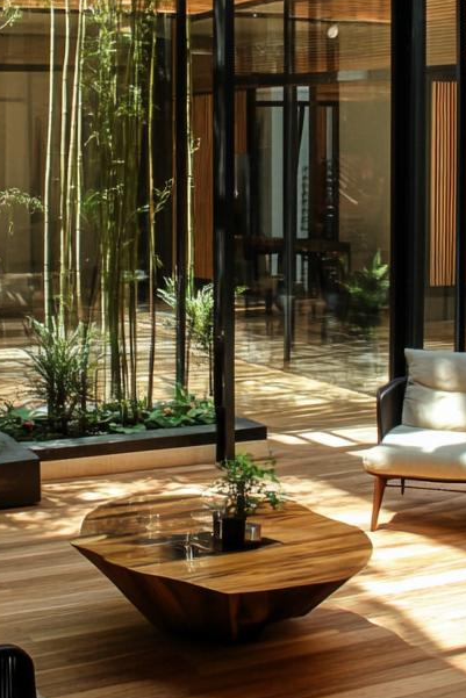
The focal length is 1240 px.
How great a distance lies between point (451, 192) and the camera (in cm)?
805

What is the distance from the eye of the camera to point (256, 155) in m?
8.03

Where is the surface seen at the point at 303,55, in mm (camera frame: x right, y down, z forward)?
(468, -1913, 7946)

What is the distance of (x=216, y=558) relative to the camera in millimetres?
4450

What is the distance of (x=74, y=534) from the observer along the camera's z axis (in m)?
5.73

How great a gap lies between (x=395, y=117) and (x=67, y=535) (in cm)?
386

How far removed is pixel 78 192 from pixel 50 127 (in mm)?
393

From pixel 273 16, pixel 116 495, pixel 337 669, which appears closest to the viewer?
pixel 337 669

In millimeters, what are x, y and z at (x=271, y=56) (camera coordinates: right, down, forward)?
(254, -1894, 7890)

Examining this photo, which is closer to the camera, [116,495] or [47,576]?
[47,576]

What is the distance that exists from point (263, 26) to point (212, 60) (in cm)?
81

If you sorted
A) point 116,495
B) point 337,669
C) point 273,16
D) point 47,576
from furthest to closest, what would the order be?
point 273,16 > point 116,495 > point 47,576 > point 337,669

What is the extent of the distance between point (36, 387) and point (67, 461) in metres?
0.50

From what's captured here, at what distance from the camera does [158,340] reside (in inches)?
282

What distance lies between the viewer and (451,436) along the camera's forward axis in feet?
20.1

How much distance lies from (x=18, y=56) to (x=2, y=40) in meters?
0.13

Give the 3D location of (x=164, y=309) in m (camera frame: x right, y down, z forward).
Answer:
(-0.39, -0.23, 7.14)

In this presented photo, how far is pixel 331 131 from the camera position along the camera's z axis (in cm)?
809

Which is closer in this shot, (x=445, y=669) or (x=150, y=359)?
(x=445, y=669)

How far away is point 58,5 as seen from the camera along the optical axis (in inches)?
260

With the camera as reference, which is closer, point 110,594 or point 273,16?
point 110,594

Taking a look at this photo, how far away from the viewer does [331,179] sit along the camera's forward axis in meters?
8.15

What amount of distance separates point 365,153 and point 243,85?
0.95m
